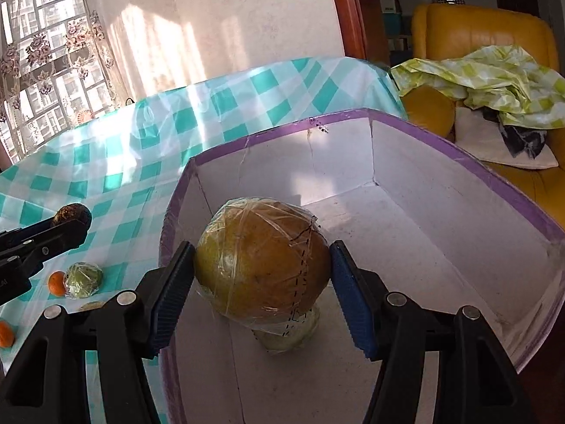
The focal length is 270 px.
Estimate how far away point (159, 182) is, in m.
0.560
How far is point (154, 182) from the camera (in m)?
0.568
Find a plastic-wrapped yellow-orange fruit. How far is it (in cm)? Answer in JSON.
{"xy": [261, 255], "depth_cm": 9.8}
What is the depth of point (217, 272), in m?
0.100
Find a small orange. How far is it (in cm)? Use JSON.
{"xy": [56, 286], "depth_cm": 29.1}
